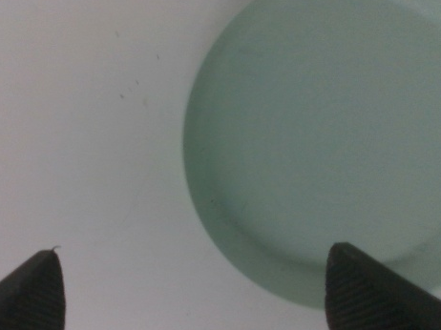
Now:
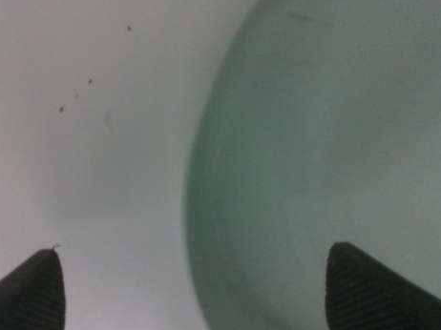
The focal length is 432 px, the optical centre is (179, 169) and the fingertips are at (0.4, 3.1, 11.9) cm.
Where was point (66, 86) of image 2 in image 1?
[125, 84]
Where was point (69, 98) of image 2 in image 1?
[125, 91]
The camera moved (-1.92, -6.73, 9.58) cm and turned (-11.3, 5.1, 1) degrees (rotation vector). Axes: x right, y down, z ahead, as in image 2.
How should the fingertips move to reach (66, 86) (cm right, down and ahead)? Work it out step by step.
Same point in image 1: (125, 84)
Lens distortion: small
With the camera's turn undone = (125, 84) rotated by (11.3, -5.1, -1) degrees = (78, -10)
Disparity in y = -10 - 86 = -96 px
Pixels from centre = -10 - 169 = -179 px
Depth = (focal length * move down - pixels from centre * move ahead) / disparity = (432 * (-6.73) - (-179) * 9.58) / (-96) = (-2907.36 - (-1714.82)) / (-96) = -1192.54 / (-96) = 12.4 cm
Right of the camera = (x - centre x) * depth / focal length = (66 - 179) * 12.4 / 432 = -3.2 cm
Down from the camera = (y - centre y) * depth / focal length = (86 - 169) * 12.4 / 432 = -2.4 cm
Offset = (right, down, depth) - fingertips = (-3.2, -2.4, 12.4) - (0.4, 3.1, 11.9) = (-3.6, -5.5, 0.5) cm
Would the fingertips close on that exact spot? no
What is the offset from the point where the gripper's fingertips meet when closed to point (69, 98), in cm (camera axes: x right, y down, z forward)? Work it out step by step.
Same point in image 1: (125, 91)
Lens distortion: small
With the camera's turn undone = (125, 91) rotated by (11.3, -5.1, -1) degrees = (79, -2)
Disparity in y = -2 - 98 = -100 px
Pixels from centre = -2 - 169 = -171 px
Depth = (focal length * move down - pixels from centre * move ahead) / disparity = (432 * (-6.73) - (-171) * 9.58) / (-100) = (-2907.36 - (-1638.18)) / (-100) = -1269.18 / (-100) = 12.7 cm
Right of the camera = (x - centre x) * depth / focal length = (69 - 179) * 12.7 / 432 = -3.2 cm
Down from the camera = (y - centre y) * depth / focal length = (98 - 169) * 12.7 / 432 = -2.1 cm
Offset = (right, down, depth) - fingertips = (-3.2, -2.1, 12.7) - (0.4, 3.1, 11.9) = (-3.6, -5.2, 0.8) cm
Would the fingertips close on that exact spot? no
